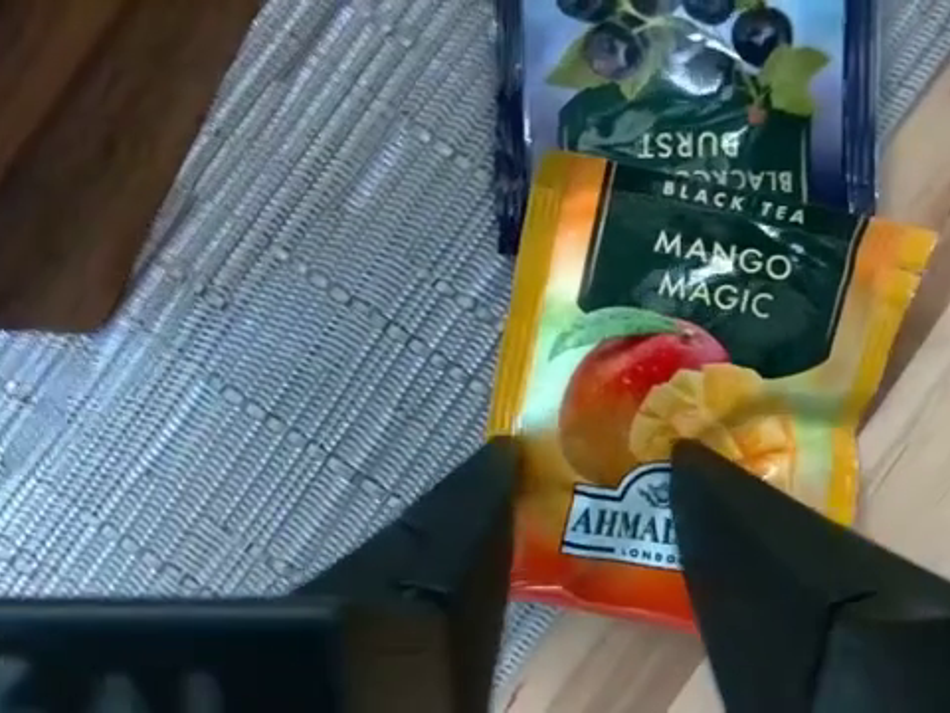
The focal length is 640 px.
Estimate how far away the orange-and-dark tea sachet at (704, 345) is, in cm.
10.3
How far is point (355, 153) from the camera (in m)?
0.115
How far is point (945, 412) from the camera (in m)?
0.120
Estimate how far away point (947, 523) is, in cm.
12.1
